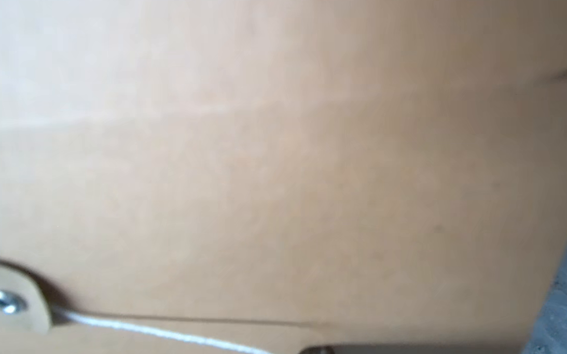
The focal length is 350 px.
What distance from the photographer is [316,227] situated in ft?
0.21

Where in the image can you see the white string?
[187,338]

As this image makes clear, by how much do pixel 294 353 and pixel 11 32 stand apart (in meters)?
0.09

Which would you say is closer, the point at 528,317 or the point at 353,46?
the point at 353,46

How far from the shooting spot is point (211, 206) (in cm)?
6.6

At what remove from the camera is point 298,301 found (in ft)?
0.26

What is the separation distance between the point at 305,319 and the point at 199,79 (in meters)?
0.06

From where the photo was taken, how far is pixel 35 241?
0.08 meters

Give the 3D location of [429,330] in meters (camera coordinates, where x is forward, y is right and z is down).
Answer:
(0.079, 0.034, 0.034)

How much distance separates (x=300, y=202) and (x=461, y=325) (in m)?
0.05

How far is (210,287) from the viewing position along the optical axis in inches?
3.24

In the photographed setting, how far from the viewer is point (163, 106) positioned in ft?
0.18

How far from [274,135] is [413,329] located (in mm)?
57

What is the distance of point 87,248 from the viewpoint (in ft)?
0.26

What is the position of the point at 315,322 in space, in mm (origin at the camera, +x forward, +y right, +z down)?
(84, 8, 33)

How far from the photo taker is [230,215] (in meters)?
0.07
